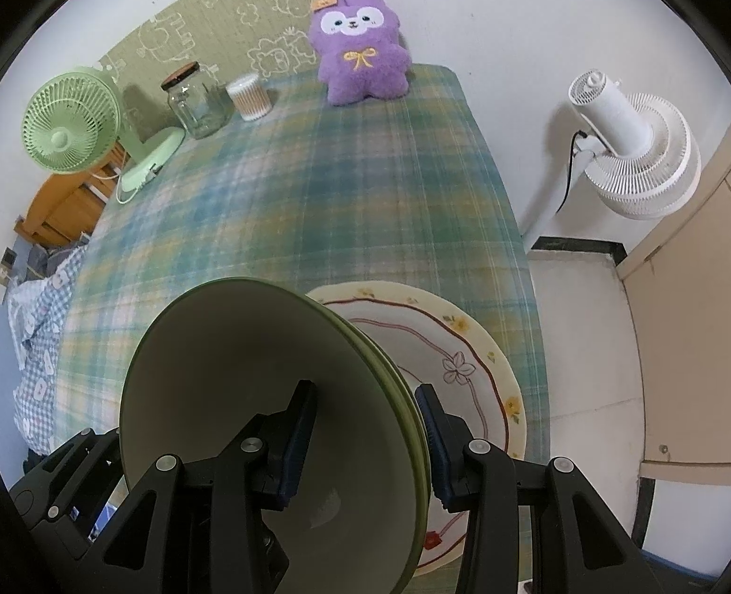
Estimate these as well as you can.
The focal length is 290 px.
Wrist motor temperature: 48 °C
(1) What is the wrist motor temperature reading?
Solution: 48 °C
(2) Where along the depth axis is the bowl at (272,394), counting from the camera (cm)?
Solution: 12.1 centimeters.
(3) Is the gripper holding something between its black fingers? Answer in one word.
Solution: Yes
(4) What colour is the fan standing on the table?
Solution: The fan on the table is light green.
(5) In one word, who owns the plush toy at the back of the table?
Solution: Unknown
